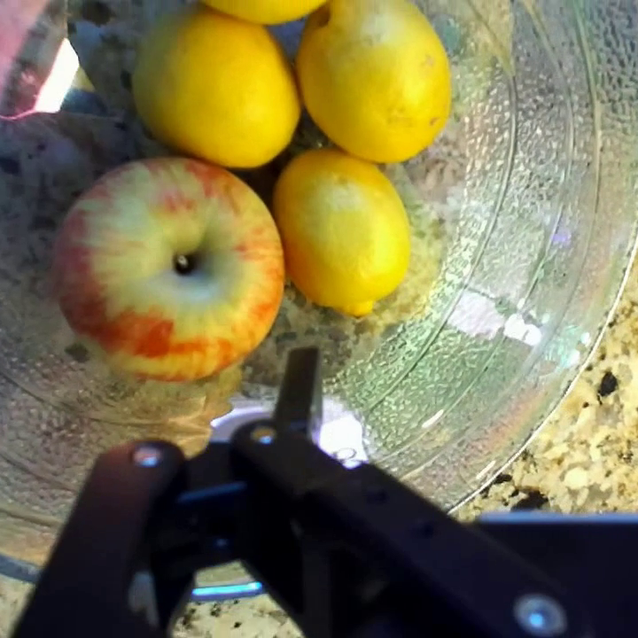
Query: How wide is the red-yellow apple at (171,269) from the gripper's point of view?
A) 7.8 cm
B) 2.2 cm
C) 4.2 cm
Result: A
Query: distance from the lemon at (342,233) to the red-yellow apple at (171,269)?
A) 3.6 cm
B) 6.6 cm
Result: B
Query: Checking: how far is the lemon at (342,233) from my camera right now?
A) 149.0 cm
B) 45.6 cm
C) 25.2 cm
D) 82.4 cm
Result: C
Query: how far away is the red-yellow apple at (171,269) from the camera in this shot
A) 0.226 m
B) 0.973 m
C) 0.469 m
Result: A
